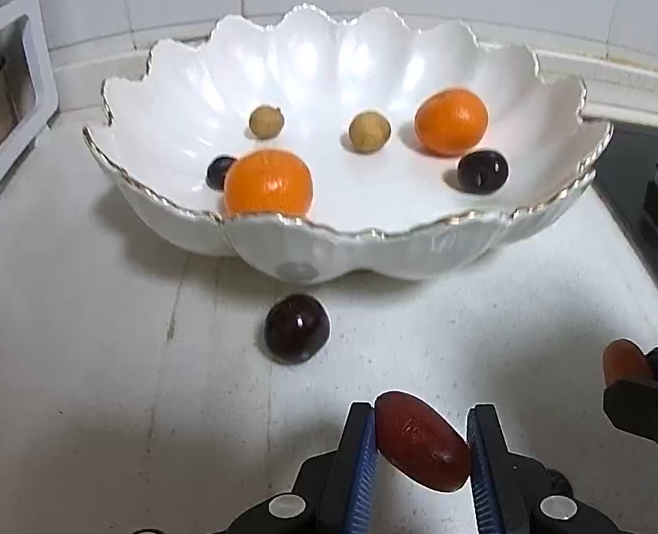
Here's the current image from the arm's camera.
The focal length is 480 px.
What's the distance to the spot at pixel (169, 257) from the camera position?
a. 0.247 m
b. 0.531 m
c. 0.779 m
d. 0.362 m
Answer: a. 0.247 m
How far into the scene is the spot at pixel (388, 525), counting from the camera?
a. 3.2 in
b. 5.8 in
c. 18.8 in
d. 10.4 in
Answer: b. 5.8 in
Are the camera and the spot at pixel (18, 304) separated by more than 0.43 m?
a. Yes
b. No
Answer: b. No
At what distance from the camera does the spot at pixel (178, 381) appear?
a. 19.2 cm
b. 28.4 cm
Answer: a. 19.2 cm
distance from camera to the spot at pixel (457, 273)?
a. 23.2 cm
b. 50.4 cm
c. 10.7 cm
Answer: a. 23.2 cm
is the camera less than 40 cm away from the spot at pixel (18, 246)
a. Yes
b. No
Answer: a. Yes
